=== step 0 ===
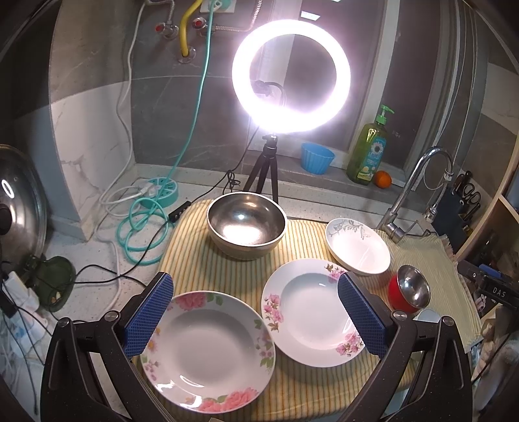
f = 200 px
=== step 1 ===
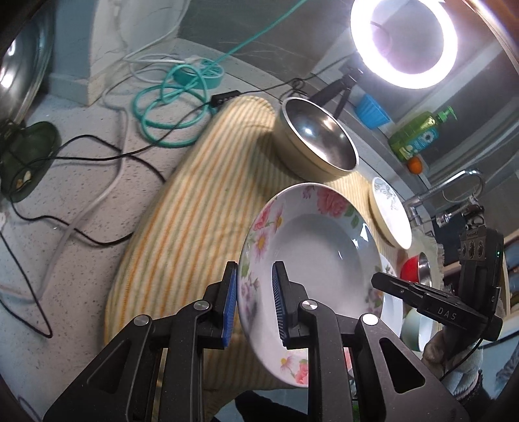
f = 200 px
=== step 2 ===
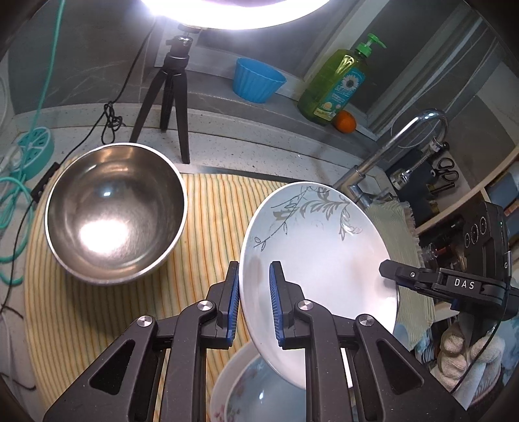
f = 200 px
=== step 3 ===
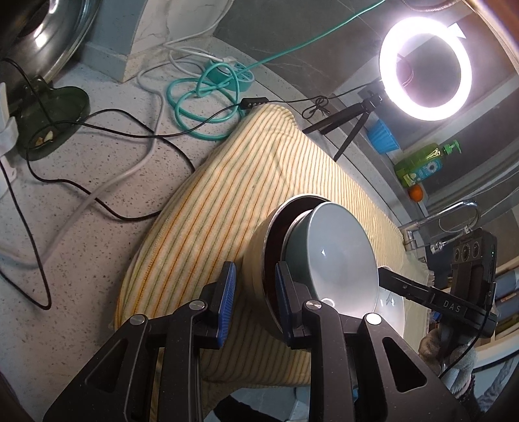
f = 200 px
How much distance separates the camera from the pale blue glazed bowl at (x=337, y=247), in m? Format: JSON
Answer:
{"answer_m": 0.152}
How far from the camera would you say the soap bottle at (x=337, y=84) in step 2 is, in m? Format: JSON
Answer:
{"answer_m": 0.342}
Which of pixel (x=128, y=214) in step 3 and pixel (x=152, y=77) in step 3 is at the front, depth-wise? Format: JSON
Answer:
{"answer": "pixel (x=128, y=214) in step 3"}
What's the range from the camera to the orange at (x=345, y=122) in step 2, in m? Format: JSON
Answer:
{"answer_m": 0.466}
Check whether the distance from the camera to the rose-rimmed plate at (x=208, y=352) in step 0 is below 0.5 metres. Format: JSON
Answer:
{"answer": true}
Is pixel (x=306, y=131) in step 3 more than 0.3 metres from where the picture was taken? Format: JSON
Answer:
{"answer": true}
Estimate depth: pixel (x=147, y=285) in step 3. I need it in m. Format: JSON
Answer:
{"answer_m": 0.139}
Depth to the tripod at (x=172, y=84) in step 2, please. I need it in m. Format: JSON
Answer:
{"answer_m": 0.210}
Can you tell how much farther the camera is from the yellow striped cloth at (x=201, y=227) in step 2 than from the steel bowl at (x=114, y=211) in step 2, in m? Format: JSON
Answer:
{"answer_m": 0.069}
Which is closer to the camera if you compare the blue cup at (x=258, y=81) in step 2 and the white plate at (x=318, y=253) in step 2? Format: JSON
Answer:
{"answer": "white plate"}
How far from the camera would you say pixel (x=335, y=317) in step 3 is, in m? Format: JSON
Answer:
{"answer_m": 0.070}
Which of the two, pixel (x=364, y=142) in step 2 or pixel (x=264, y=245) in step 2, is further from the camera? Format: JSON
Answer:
{"answer": "pixel (x=364, y=142) in step 2"}
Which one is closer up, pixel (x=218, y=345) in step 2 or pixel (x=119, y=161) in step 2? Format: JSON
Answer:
{"answer": "pixel (x=218, y=345) in step 2"}
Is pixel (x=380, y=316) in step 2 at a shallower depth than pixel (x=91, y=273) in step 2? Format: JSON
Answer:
{"answer": false}
